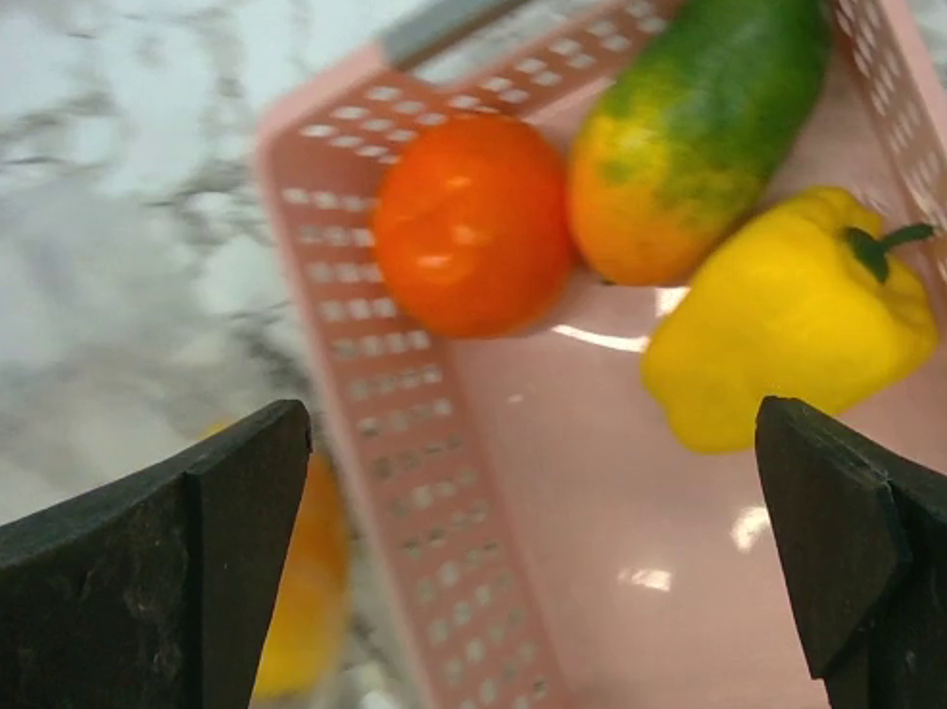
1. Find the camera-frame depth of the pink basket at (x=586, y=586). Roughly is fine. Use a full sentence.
The range from the camera to the pink basket at (x=586, y=586) is 0.32 m.
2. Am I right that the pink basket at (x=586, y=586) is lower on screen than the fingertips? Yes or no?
Yes.
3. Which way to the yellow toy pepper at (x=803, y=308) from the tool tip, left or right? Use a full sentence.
With the gripper as reference, the yellow toy pepper at (x=803, y=308) sits to the right.
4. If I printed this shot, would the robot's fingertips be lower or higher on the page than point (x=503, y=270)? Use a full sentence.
In the shot, the robot's fingertips appear lower than point (x=503, y=270).
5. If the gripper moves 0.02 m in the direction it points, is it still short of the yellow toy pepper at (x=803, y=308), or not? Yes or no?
yes
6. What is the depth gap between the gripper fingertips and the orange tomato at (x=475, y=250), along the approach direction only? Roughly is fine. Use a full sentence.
Along the gripper's pointing direction, the orange tomato at (x=475, y=250) lies ahead of the fingertips by 0.11 m.
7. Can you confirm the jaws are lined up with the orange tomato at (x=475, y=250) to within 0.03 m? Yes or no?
no
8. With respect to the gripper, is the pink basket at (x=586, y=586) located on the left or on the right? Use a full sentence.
With respect to the fingers, the pink basket at (x=586, y=586) is located on the right.
